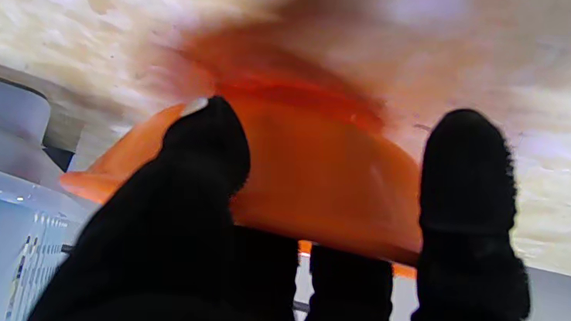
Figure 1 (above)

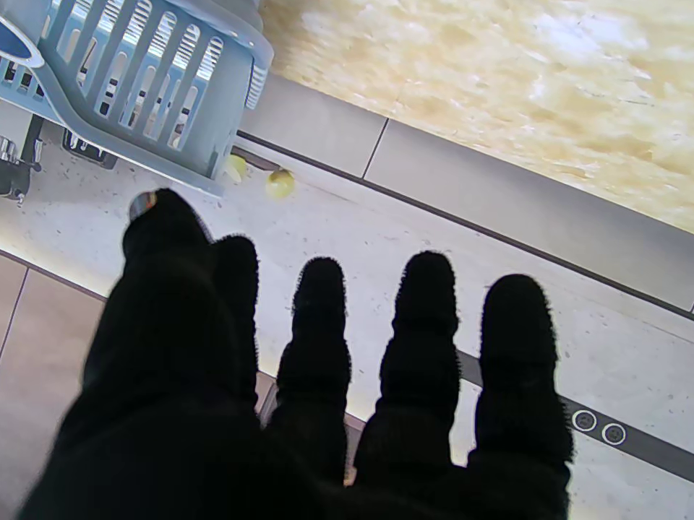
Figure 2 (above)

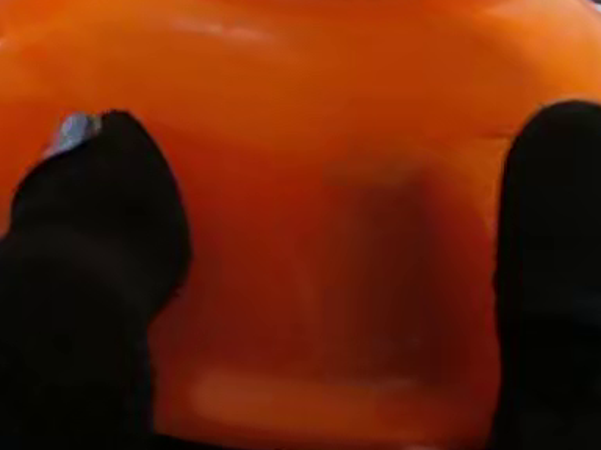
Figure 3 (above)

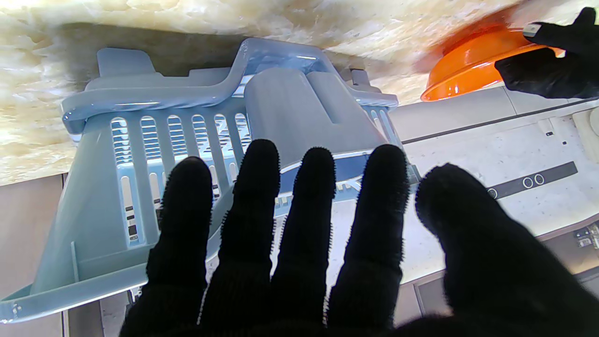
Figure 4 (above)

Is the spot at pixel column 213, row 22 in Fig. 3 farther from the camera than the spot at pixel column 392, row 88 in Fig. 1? no
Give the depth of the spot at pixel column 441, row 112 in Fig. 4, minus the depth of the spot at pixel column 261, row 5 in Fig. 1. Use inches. 22.8 inches
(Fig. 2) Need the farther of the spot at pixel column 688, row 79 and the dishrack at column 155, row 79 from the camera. the dishrack at column 155, row 79
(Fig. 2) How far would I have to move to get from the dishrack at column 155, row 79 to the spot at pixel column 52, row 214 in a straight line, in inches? approximately 17.4 inches
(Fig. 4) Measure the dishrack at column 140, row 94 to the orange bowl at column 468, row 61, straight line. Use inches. approximately 15.6 inches
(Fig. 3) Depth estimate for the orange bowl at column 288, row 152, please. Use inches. approximately 4.9 inches
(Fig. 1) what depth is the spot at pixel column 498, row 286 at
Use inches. approximately 3.8 inches
